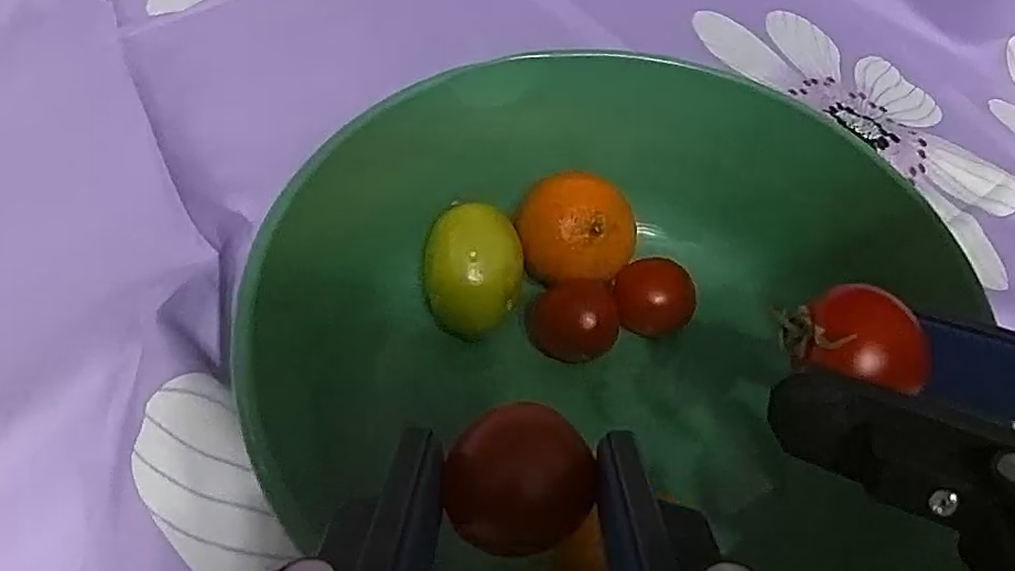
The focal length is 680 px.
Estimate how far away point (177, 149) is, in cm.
27.0
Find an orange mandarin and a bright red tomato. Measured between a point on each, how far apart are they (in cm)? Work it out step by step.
Orange mandarin: at (576, 228), depth ≈ 23.1 cm
Bright red tomato: at (863, 335), depth ≈ 11.5 cm
Offset in the image plane ≈ 5.4 cm
Depth offset = 23.1 - 11.5 = 11.6 cm
Total distance = √(offset in the image plane² + depth offset²) = √(5.4² + 11.6²) = 12.8 cm
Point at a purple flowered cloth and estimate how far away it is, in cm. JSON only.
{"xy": [86, 90], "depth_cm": 29.9}
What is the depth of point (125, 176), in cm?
25.8
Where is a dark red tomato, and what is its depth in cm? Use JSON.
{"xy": [518, 478], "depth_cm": 11.1}
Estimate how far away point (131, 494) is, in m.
0.174
